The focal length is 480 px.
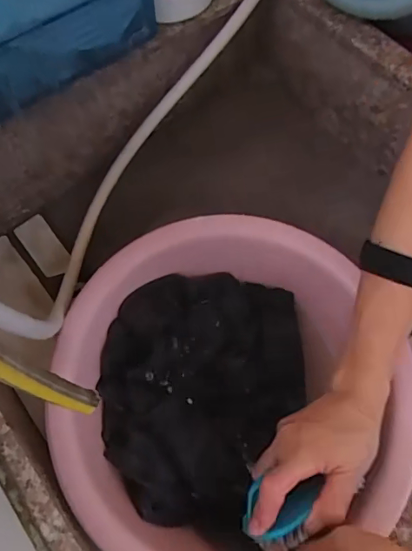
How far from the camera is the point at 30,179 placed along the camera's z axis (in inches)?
23.24

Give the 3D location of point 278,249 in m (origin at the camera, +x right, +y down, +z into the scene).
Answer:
(0.079, -0.029, 0.535)

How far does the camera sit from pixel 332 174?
0.684 meters

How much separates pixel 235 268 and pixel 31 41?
32.5cm

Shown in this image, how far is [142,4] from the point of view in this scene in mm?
482

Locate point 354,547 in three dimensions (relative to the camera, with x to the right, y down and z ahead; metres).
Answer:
(0.104, 0.192, 0.365)

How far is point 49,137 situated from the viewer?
0.552 m

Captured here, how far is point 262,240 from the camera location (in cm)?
53.3

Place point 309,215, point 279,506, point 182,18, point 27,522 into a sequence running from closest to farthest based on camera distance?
point 27,522, point 279,506, point 182,18, point 309,215

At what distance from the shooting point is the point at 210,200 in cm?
70.0

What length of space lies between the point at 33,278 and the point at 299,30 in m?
0.475

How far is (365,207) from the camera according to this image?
2.231 ft

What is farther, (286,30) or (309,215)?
(309,215)

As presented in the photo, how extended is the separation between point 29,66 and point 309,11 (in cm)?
34.2

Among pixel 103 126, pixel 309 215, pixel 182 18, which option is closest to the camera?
pixel 182 18

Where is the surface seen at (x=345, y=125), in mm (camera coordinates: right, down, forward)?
(185, -199, 644)

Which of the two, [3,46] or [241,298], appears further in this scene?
[241,298]

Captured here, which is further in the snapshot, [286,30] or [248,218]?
[286,30]

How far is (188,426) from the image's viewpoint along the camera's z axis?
1.679ft

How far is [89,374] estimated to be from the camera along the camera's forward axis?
1.722 feet

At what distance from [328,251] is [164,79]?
0.311 m

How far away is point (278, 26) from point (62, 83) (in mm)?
312

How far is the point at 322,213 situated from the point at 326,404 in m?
0.331
